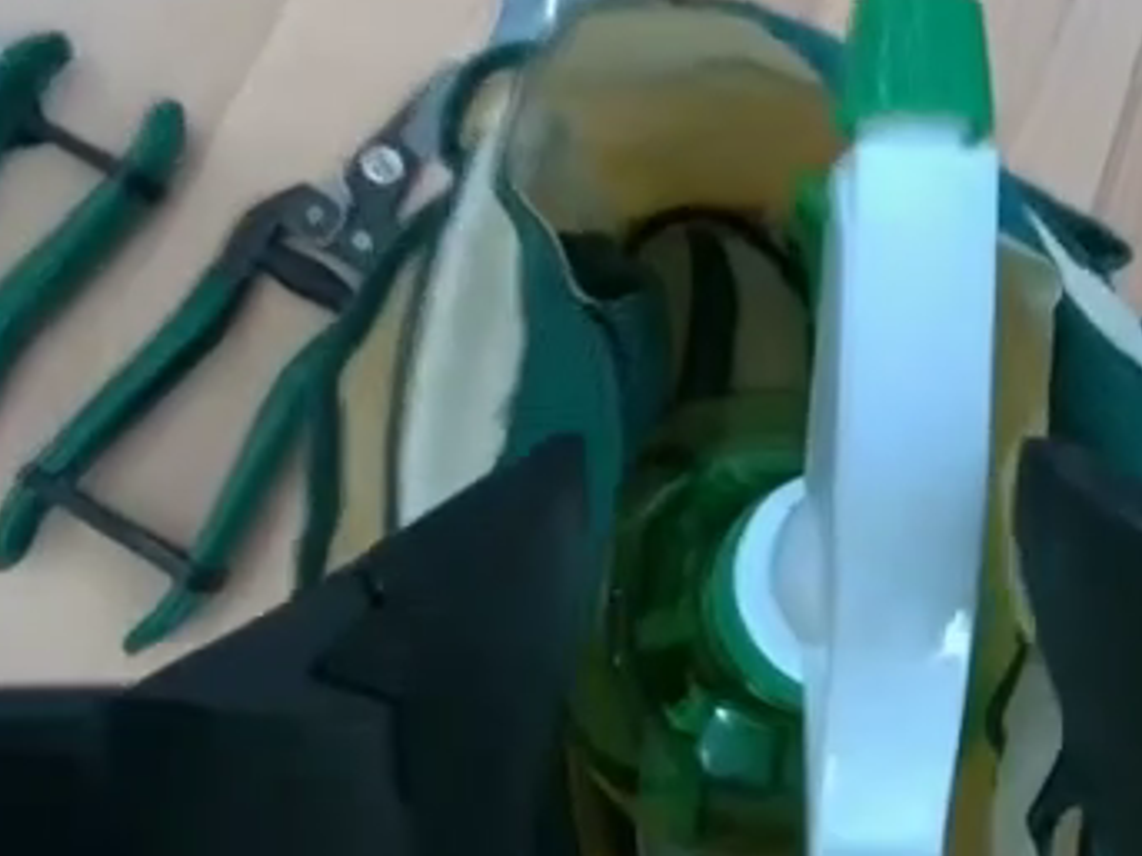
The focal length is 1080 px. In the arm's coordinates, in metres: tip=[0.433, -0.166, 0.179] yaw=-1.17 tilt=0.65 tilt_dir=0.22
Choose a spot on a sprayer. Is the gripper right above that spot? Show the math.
Sprayer: pixel (883, 484)
Spot straight below the gripper: (798, 481)
Gap right in the picture: about 0.006 m
Gap up in the picture: about 0.000 m
Picture right, in the arm's axes = (cos(yaw), sin(yaw)) = (cos(-1.17), sin(-1.17)) = (0.390, -0.921)
Picture up, in the arm's axes = (-sin(yaw), cos(yaw)) = (0.921, 0.390)
Move = gap right * picture right + gap up * picture up = 0.006 * (0.390, -0.921) + 0.000 * (0.921, 0.390) = (0.002, -0.006) m
Goal = tip + move = (0.433, -0.166) + (0.002, -0.006) = (0.435, -0.172) m
Length of the move = sqrt(0.002^2 + (-0.006)^2) = 0.006 m
Lined up (within 0.02 m)? 0.006 < 0.02, so yes
